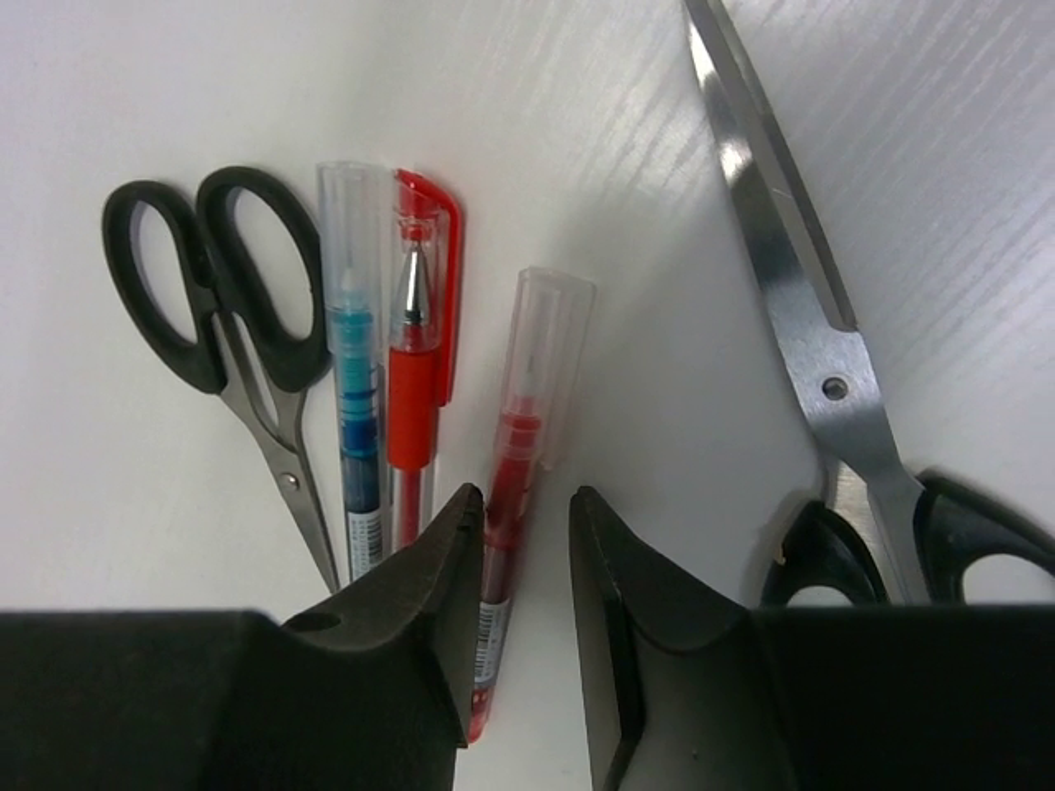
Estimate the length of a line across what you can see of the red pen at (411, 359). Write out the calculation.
Actual span ≈ 1.4 cm
Endpoints: (389, 358), (453, 361)
Apparent span = sqrt((453 - 389)^2 + (361 - 358)^2) = 64 px
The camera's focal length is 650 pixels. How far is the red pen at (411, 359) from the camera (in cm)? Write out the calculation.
Distance from the camera = focal length * actual span / apparent span = 650 * 1.4 / 64 = 14.2 cm
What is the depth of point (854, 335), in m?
0.11
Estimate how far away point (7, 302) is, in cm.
17.5
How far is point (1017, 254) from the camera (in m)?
0.10
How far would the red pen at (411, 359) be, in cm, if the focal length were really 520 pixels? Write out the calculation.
Distance from the camera = focal length * actual span / apparent span = 520 * 1.4 / 64 = 11.4 cm
